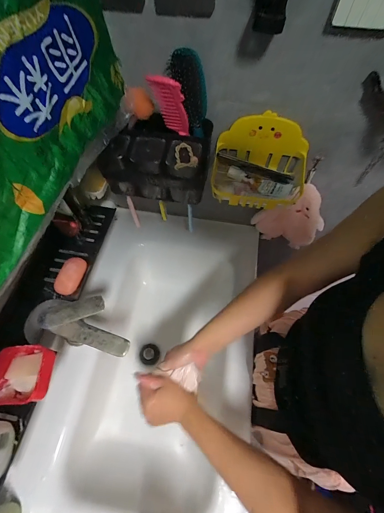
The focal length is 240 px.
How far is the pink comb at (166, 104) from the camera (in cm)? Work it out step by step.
Endpoints: (160, 75), (186, 136)
Real span ~ 11.5 cm
Apparent span = sqrt((186 - 160)**2 + (136 - 75)**2) = 66 px
Distance = focal length * real span / apparent span = 240 * 11.5 / 66 = 41.8 cm
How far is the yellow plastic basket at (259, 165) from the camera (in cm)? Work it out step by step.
Endpoints: (213, 160), (307, 160)
Real span ~ 19.6 cm
Apparent span = 307 - 213 = 94 px
Distance = focal length * real span / apparent span = 240 * 19.6 / 94 = 50.0 cm
